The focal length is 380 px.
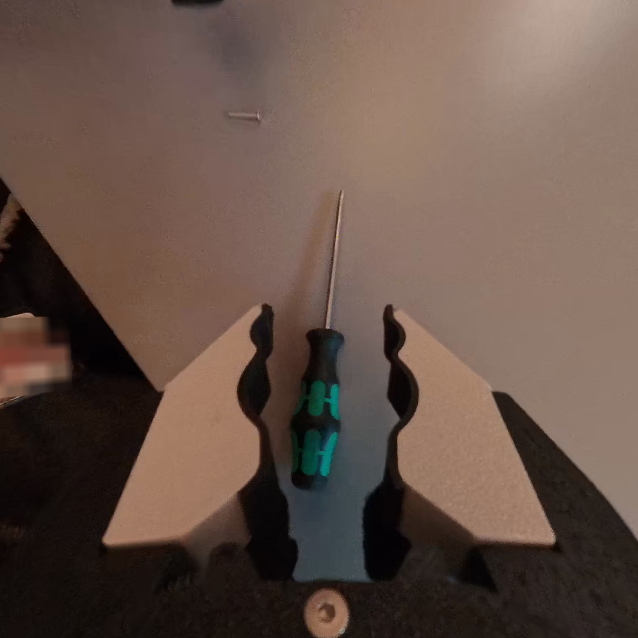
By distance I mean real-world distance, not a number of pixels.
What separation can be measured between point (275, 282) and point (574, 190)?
0.160m

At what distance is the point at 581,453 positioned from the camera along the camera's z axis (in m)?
0.159

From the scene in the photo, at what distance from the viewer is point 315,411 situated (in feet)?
0.495

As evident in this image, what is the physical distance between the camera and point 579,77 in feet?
0.714

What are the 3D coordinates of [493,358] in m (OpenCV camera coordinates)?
(0.082, 0.019, 0.175)

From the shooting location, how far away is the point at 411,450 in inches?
2.94

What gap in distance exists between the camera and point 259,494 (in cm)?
6.9

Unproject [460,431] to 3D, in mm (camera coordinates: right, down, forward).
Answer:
(31, 25, 79)

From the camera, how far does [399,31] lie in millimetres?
234

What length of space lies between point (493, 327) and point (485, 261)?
34 millimetres

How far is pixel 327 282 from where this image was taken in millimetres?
192

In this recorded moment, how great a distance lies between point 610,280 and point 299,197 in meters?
0.160

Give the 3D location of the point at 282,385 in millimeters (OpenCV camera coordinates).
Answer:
(-17, 32, 177)

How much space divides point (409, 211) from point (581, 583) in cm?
17.6

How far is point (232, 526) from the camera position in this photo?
0.066 metres

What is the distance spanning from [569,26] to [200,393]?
0.939 feet

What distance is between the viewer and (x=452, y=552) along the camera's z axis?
0.198 feet

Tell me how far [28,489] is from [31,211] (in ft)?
0.463
